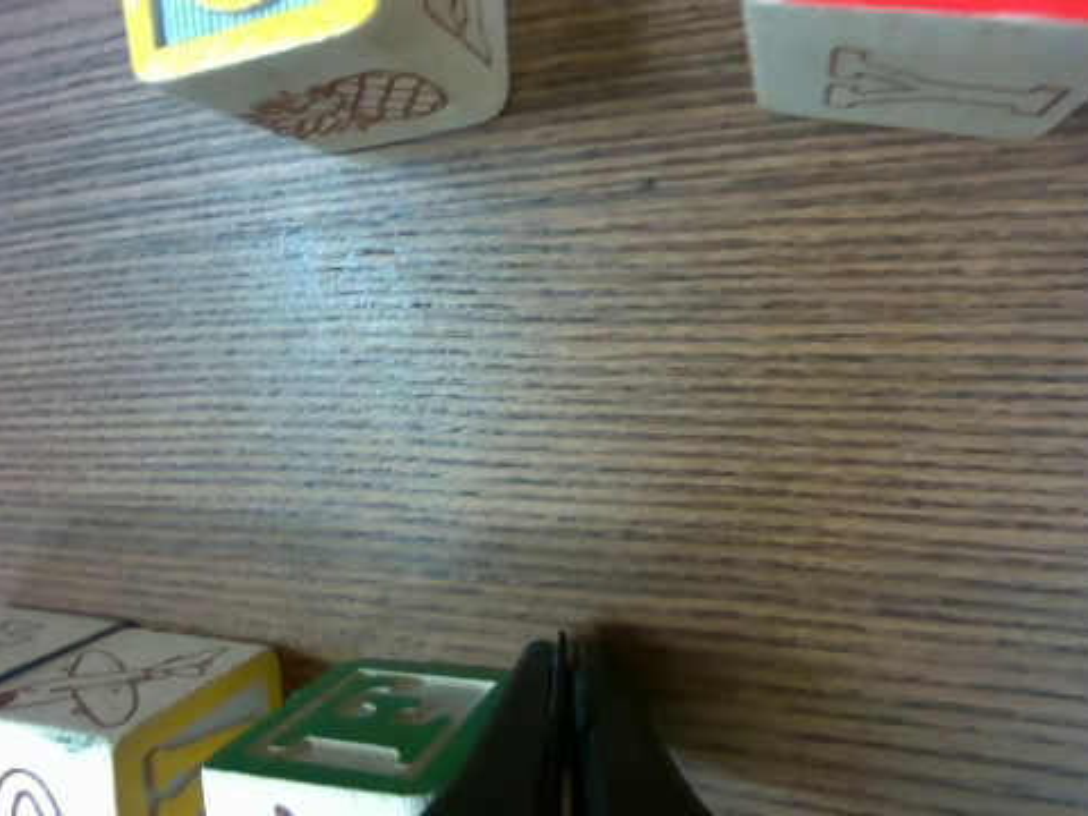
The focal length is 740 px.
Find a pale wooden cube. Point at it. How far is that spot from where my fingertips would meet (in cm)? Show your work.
Where the fingertips would meet: pixel (566, 676), depth ≈ 9.5 cm
Pale wooden cube: pixel (352, 75), depth ≈ 7.5 cm
Ahead = object depth - fingertip depth = 7.5 - 9.5 = -2.0 cm
Right of the fingertips ≈ -2.2 cm
Down from the fingertips ≈ -6.9 cm
Distance = √(ahead² + right² + down²) = √((-2.0)² + (-2.2)² + (-6.9)²) = 7.5 cm
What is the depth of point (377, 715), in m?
0.091
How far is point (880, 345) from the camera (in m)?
0.084
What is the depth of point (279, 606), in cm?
11.3
